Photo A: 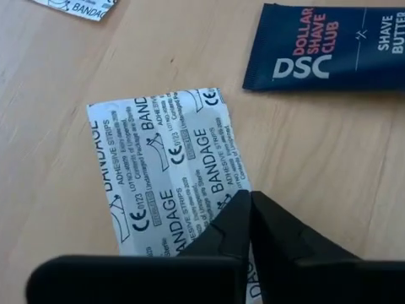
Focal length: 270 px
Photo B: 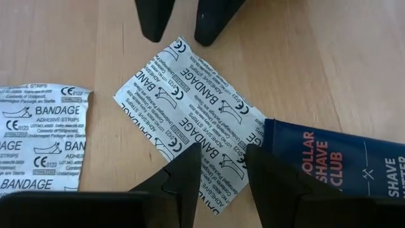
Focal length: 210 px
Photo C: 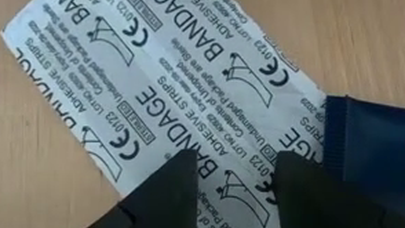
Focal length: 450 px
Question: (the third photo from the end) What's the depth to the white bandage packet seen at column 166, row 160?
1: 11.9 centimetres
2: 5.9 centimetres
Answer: 1: 11.9 centimetres

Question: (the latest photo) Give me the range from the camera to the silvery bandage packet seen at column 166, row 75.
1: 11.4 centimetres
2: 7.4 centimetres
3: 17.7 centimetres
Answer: 1: 11.4 centimetres

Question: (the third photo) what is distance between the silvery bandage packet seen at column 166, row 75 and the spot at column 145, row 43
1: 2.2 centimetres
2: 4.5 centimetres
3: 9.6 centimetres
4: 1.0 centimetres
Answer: 4: 1.0 centimetres

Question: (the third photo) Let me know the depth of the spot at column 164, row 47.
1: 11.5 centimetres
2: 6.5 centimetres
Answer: 1: 11.5 centimetres

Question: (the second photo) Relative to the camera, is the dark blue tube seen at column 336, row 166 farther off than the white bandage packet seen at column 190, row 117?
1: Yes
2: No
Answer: 2: No

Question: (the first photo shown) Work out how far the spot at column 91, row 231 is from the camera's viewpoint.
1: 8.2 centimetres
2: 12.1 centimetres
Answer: 2: 12.1 centimetres

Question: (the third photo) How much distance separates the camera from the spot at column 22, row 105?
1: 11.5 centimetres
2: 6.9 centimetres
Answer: 1: 11.5 centimetres

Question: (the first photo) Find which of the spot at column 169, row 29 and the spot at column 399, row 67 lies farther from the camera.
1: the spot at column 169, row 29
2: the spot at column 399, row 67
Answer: 1: the spot at column 169, row 29

